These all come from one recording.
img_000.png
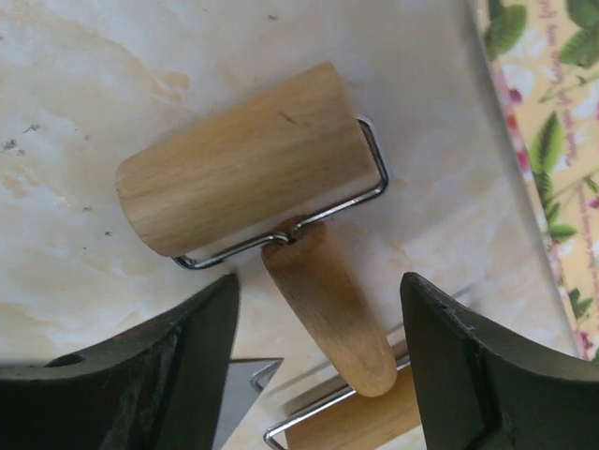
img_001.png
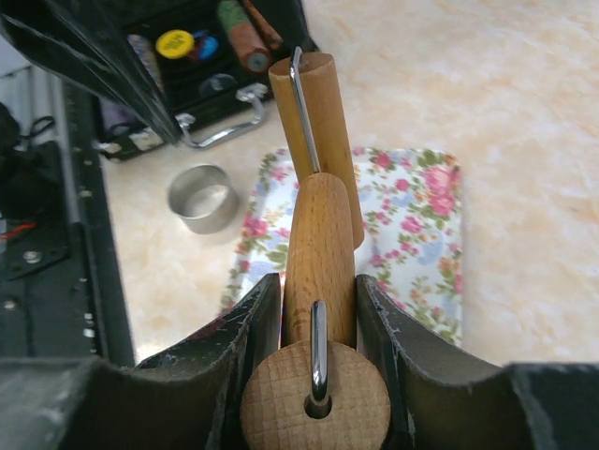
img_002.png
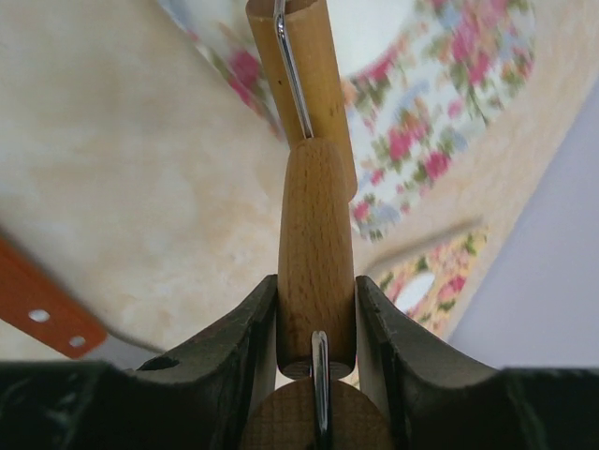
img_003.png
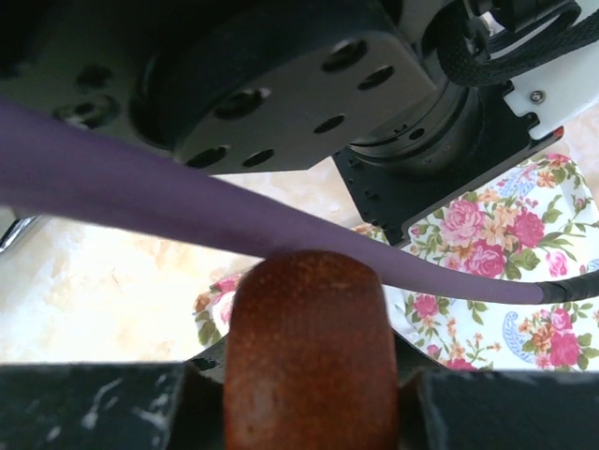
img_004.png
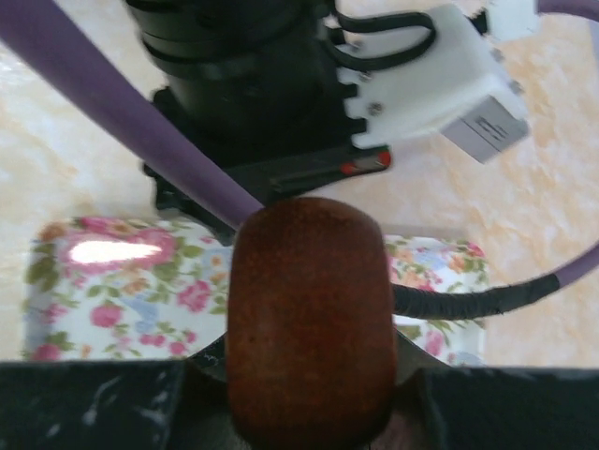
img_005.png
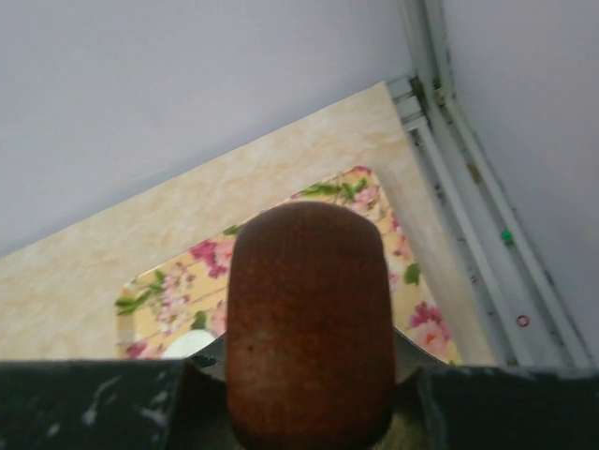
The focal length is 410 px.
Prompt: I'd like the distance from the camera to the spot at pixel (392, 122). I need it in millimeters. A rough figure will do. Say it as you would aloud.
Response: three hundred ninety-four millimetres

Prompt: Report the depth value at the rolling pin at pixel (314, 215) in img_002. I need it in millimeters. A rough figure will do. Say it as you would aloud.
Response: one hundred thirty-eight millimetres

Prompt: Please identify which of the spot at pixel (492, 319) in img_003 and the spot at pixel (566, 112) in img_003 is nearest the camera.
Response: the spot at pixel (566, 112) in img_003

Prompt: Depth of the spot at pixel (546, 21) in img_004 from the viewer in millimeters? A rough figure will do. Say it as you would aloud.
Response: three hundred thirty-three millimetres

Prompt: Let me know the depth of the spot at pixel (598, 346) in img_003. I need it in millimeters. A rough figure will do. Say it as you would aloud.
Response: two hundred seventy-nine millimetres

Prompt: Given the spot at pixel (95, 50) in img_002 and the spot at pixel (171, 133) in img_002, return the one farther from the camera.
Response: the spot at pixel (171, 133) in img_002

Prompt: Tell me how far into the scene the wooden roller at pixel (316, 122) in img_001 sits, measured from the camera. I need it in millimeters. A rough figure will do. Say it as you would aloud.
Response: one hundred seventy-six millimetres

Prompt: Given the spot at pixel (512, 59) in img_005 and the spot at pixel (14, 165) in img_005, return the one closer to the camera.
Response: the spot at pixel (512, 59) in img_005

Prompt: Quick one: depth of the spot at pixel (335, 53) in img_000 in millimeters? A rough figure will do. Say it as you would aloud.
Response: one hundred eighteen millimetres

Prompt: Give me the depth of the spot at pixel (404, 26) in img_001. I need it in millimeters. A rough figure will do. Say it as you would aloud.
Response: five hundred fifty-nine millimetres

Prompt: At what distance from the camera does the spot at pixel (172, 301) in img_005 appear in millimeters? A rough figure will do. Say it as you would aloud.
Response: four hundred thirteen millimetres

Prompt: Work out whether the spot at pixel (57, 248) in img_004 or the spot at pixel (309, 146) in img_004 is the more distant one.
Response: the spot at pixel (57, 248) in img_004

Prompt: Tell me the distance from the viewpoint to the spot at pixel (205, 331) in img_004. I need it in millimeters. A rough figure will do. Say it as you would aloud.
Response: two hundred fifty-seven millimetres

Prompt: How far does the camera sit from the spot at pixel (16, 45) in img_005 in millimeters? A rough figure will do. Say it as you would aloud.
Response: three hundred forty-one millimetres

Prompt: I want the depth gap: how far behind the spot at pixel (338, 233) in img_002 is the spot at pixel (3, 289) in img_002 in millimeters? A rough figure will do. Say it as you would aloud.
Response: forty-nine millimetres

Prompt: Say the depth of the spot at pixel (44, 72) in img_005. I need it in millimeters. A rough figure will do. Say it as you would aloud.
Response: three hundred sixty-five millimetres

